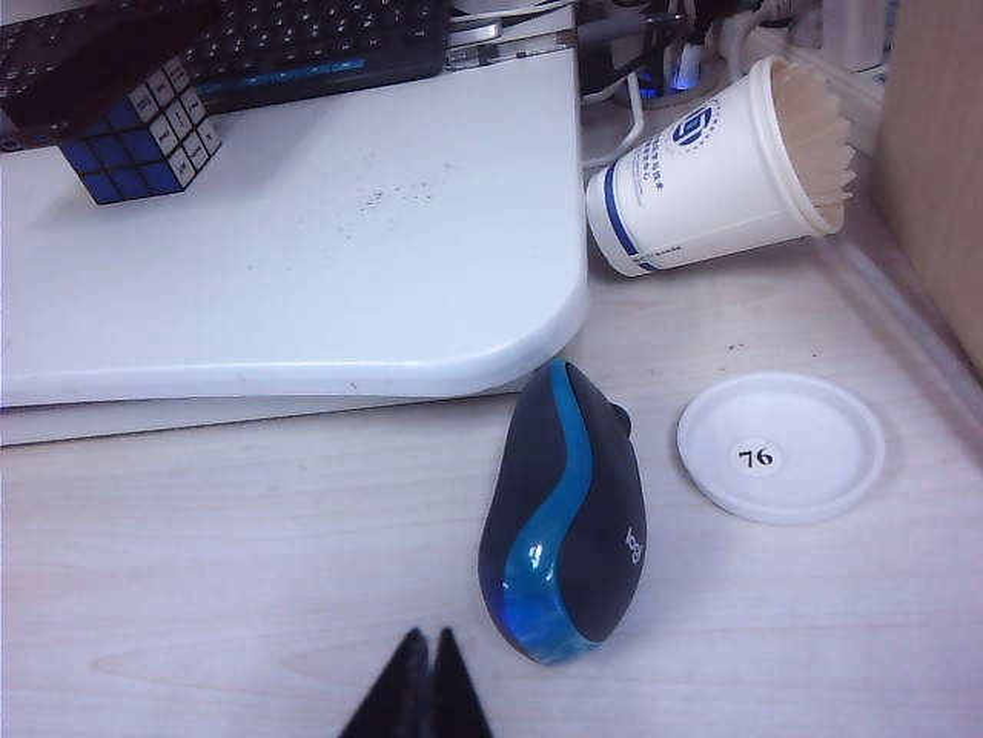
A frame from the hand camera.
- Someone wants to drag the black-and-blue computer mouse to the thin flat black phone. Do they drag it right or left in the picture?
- left
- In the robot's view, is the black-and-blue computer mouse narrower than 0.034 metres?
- no
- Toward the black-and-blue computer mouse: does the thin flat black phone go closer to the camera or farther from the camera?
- closer
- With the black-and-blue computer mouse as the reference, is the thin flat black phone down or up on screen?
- up
